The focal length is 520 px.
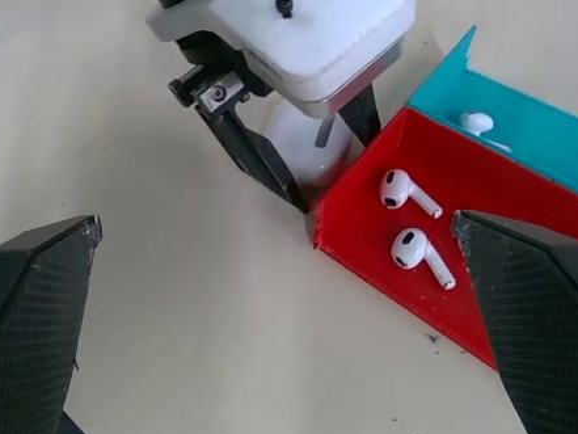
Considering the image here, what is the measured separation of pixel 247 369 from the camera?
0.232 metres

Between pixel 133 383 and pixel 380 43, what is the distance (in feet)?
0.581

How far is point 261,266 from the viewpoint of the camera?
0.256 metres

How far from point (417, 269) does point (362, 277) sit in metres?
0.025

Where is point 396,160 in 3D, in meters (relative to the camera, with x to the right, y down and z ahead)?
(0.056, -0.030, 0.272)

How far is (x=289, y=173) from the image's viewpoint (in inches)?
9.85

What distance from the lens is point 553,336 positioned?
7.5 cm

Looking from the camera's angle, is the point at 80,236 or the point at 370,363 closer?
the point at 80,236

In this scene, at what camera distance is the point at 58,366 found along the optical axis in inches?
3.13

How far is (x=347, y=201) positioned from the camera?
25.7cm

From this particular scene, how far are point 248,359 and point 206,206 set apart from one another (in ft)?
0.269

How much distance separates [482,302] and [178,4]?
0.484 ft

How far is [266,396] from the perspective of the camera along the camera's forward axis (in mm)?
227

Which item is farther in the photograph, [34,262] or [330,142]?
[330,142]

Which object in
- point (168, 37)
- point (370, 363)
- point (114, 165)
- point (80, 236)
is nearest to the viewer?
point (80, 236)

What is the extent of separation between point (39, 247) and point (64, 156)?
23.0cm

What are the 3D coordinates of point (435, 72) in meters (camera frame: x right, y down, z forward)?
(0.077, -0.075, 0.271)

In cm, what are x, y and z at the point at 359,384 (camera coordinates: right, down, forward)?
(3.0, 7.2, 22.8)

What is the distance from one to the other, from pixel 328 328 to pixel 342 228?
1.91 inches

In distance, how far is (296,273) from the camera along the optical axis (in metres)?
0.254

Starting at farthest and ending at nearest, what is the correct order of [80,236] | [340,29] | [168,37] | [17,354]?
[168,37] → [340,29] → [80,236] → [17,354]

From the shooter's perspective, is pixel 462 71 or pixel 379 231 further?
pixel 462 71

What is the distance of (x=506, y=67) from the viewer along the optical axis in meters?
0.315
